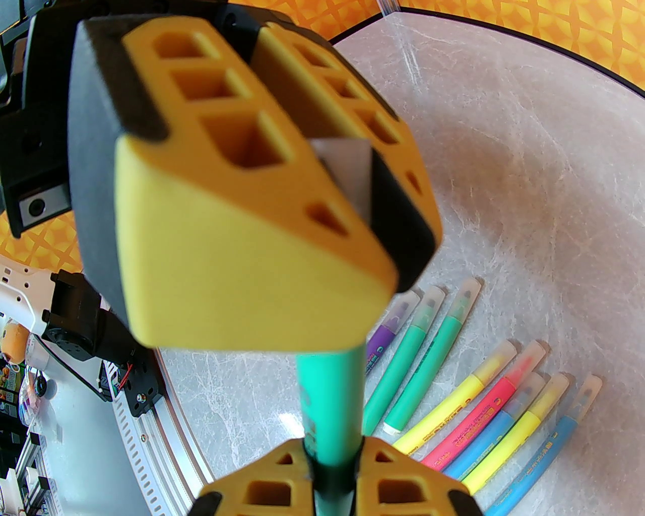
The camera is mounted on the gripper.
closest to cam between the surface at column 573, row 264 and the surface at column 244, row 397? Answer in a sentence.

The surface at column 573, row 264 is nearer the lens.

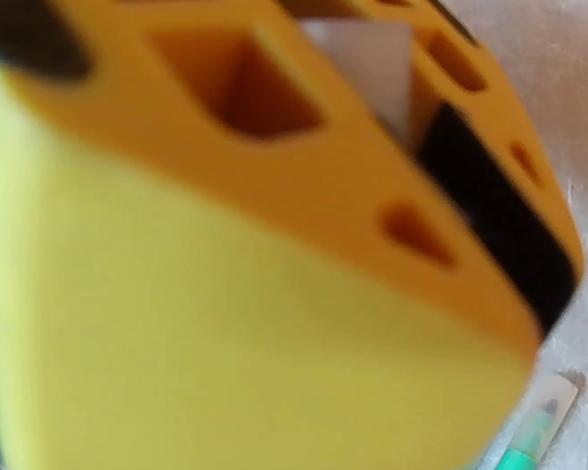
closest to cam between the surface at column 53, row 382 and the surface at column 431, row 32? Answer in a sentence.

The surface at column 53, row 382 is nearer the lens.

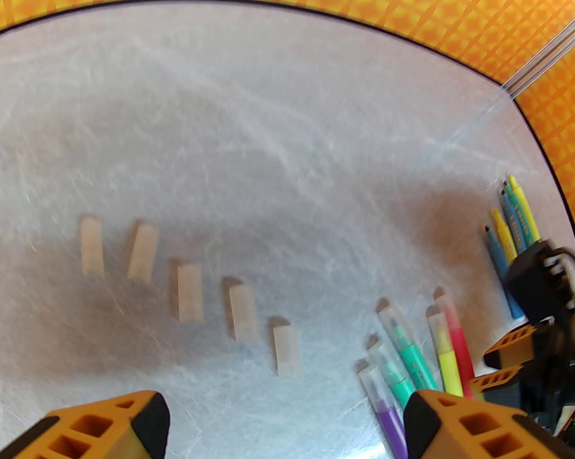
closest to cam between the surface at column 185, row 110 and the surface at column 348, row 407? Answer in a sentence.

The surface at column 348, row 407 is nearer the lens.

